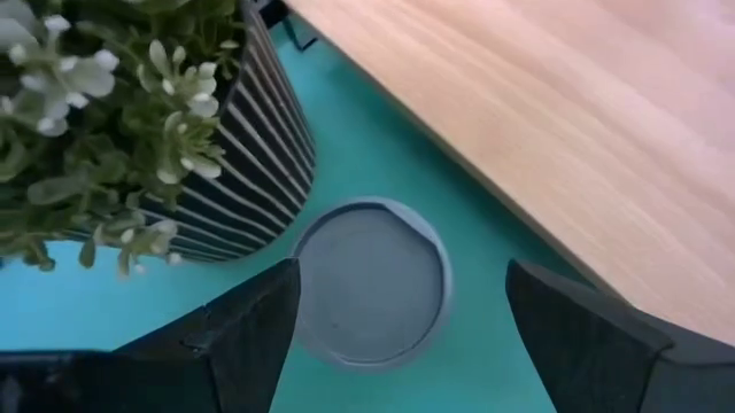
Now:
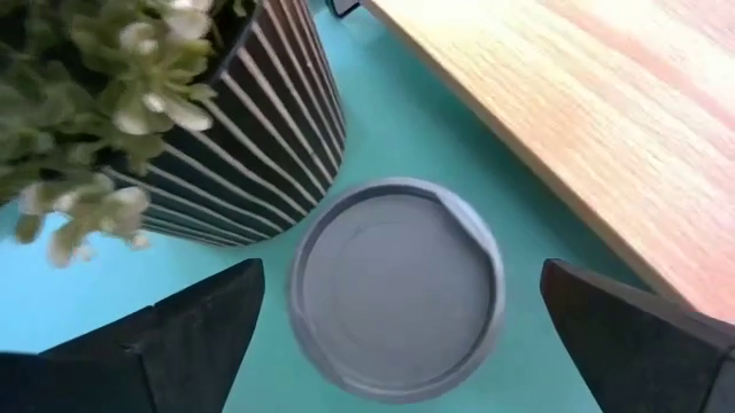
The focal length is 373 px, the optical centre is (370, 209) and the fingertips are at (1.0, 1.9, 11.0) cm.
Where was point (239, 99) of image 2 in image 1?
[230, 142]
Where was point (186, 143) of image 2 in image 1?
[198, 185]
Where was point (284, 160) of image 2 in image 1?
[267, 185]
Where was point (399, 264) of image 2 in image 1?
[367, 263]
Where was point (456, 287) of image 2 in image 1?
[412, 278]
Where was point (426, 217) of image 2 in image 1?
[387, 226]
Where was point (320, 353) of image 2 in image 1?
[312, 339]
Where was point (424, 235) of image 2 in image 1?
[384, 238]
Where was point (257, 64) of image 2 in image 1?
[242, 113]
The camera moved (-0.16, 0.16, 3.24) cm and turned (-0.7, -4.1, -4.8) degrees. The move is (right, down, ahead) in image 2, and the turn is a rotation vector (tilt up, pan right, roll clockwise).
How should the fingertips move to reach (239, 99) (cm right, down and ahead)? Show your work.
In image 1: (230, 142)
Lens distortion: small
With the camera's turn undone = (230, 142) rotated by (0.7, 4.1, 4.8) degrees = (265, 129)
Shift in y = 129 − 99 = 30 px
Pixels from centre = 129 − 209 = -80 px
Depth = (focal length × move down − pixels from centre × move ahead) ÷ shift = (373 × 0.16 − (-80) × 3.24) ÷ 30 = (59.68 − (-259.2)) ÷ 30 = 318.88 ÷ 30 = 10.6 cm
Right of the camera = (x − centre x) × depth ÷ focal length = (239 − 370) × 10.6 ÷ 373 = -3.7 cm
Down from the camera = (y − centre y) × depth ÷ focal length = (99 − 209) × 10.6 ÷ 373 = -3.1 cm
From the fingertips = (right, down, depth) − fingertips = (-3.7, -3.1, 10.6) − (1.0, 1.9, 11.0) = (-4.7, -5.0, -0.4) cm
Between the fingers? no
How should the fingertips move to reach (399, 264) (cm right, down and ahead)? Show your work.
In image 1: (367, 263)
Lens distortion: small
With the camera's turn undone = (367, 263) rotated by (0.7, 4.1, 4.8) degrees = (389, 259)
Shift in x = 389 − 399 = -10 px
Pixels from centre = 389 − 370 = 19 px
Depth = (focal length × move right − pixels from centre × move ahead) ÷ shift = (373 × (-0.16) − 19 × 3.24) ÷ (-10) = (-59.68 − 61.56) ÷ (-10) = -121.24 ÷ (-10) = 12.1 cm
Right of the camera = (x − centre x) × depth ÷ focal length = (399 − 370) × 12.1 ÷ 373 = 0.9 cm
Down from the camera = (y − centre y) × depth ÷ focal length = (264 − 209) × 12.1 ÷ 373 = 1.8 cm
From the fingertips = (right, down, depth) − fingertips = (0.9, 1.8, 12.1) − (1.0, 1.9, 11.0) = (-0.1, -0.1, 1.1) cm
Between the fingers? maybe
